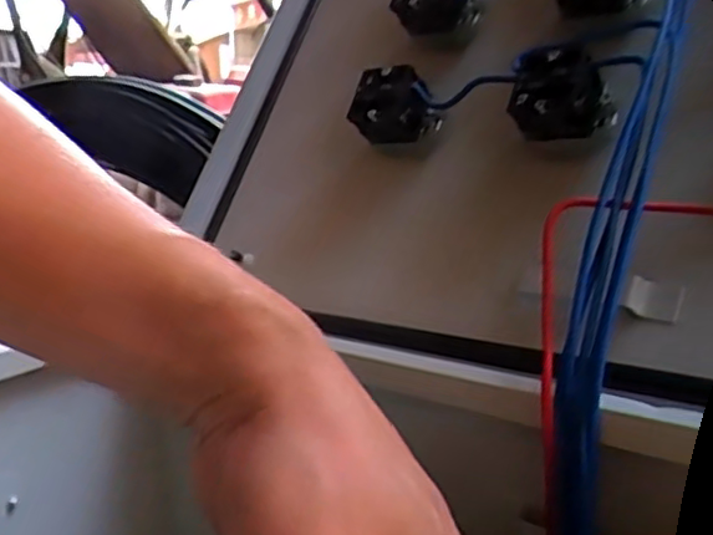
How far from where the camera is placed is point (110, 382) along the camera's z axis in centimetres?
22.9

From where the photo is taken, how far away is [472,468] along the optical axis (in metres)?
0.301

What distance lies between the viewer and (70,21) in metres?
1.824

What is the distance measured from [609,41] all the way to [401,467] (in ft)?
0.684

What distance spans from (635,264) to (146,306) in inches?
7.20

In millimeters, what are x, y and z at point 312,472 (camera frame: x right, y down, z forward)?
(-11, 53, 189)

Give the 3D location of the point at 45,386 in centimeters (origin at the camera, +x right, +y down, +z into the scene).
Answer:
(-15.8, 6.0, 36.9)

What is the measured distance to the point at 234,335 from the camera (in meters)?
0.211

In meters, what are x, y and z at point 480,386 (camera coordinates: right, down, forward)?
(0.048, 0.046, 0.283)

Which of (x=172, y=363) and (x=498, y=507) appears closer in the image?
(x=172, y=363)

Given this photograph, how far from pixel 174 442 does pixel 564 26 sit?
35.1cm

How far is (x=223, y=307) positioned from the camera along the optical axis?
0.697ft

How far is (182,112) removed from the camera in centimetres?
63.6

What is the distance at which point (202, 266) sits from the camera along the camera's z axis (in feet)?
0.710

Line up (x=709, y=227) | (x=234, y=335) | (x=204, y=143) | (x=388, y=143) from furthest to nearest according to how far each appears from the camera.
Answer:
(x=204, y=143)
(x=388, y=143)
(x=709, y=227)
(x=234, y=335)

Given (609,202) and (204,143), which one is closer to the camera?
(609,202)

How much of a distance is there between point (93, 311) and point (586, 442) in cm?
17.2

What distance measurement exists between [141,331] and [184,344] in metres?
0.014

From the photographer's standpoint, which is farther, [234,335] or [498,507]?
[498,507]

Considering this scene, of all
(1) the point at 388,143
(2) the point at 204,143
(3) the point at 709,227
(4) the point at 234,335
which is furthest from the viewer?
(2) the point at 204,143

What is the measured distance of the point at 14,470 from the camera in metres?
0.377

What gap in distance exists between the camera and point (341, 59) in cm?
45.7

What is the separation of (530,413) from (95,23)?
70.27 inches
